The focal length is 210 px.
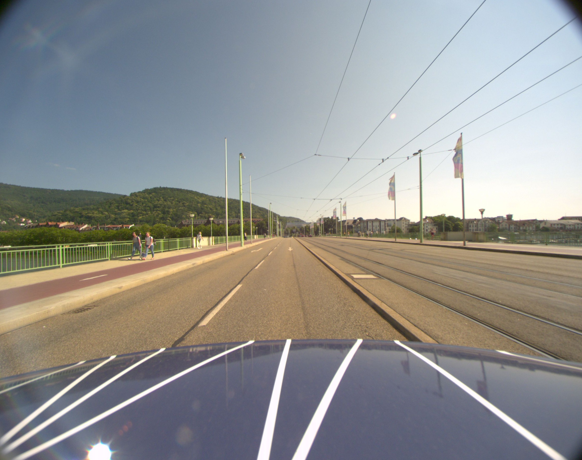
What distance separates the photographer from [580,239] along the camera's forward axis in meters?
14.5

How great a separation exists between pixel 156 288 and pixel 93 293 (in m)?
1.57

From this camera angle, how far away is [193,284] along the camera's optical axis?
289 inches

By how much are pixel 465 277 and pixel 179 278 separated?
10.4 m

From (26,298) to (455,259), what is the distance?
17.3 metres

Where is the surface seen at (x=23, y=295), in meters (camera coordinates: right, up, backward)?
(-7.30, -1.78, -5.60)

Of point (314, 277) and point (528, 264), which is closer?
point (314, 277)

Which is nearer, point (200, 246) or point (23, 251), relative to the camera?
point (23, 251)

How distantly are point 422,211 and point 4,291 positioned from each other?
30.1 meters

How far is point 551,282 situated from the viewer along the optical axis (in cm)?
609

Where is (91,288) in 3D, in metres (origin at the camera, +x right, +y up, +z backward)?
(-6.01, -1.77, -6.20)

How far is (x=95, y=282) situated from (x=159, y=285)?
1.97m

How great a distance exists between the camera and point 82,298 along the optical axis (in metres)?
5.27

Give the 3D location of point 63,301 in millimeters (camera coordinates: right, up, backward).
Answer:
(-5573, -1755, -5041)

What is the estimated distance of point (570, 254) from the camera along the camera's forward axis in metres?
12.1

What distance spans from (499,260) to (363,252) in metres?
7.21

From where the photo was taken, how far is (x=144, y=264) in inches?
438

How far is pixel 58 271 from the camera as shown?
9089 millimetres

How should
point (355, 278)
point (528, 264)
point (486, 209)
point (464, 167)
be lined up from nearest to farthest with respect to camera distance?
point (355, 278), point (528, 264), point (464, 167), point (486, 209)

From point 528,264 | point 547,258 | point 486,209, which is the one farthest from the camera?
point 486,209

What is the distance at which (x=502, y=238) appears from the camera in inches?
788

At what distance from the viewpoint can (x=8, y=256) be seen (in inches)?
292

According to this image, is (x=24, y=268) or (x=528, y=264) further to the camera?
(x=528, y=264)
